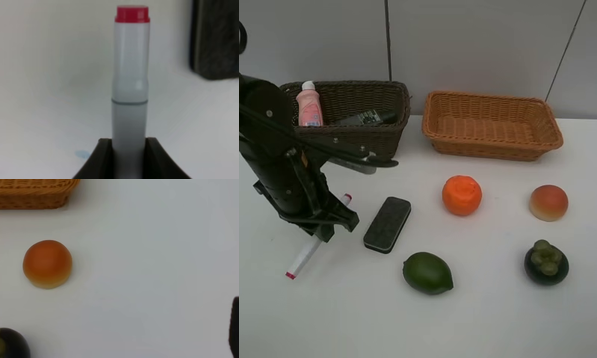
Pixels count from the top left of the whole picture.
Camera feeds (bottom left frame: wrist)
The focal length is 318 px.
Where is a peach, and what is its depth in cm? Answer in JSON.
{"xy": [47, 263], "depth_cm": 41.2}
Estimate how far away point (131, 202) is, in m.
0.56
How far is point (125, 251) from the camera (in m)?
0.49
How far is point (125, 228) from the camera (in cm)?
52.0
